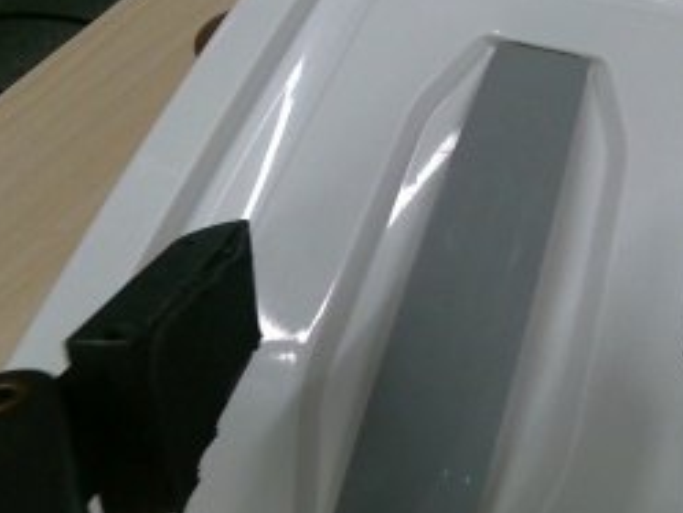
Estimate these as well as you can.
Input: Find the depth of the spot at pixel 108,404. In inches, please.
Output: 2.8 in
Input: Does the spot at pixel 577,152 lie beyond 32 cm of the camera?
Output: No
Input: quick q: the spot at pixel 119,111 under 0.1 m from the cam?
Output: No
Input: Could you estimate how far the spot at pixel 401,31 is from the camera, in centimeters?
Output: 16.4 cm
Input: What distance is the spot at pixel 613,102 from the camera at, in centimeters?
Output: 14.7 cm
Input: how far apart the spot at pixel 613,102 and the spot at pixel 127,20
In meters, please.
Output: 0.310 m
